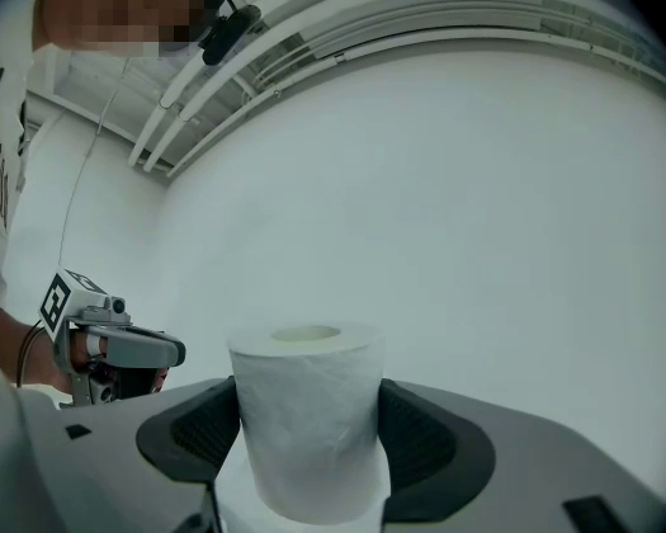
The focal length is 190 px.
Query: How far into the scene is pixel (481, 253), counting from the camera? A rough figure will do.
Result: 37cm
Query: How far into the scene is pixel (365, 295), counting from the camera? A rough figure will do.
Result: 45cm
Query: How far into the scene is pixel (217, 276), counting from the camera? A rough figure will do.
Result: 70cm
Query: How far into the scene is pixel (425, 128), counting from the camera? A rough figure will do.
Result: 52cm
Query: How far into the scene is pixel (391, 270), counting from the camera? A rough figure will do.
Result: 44cm
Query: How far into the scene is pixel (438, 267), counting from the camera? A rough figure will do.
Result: 40cm
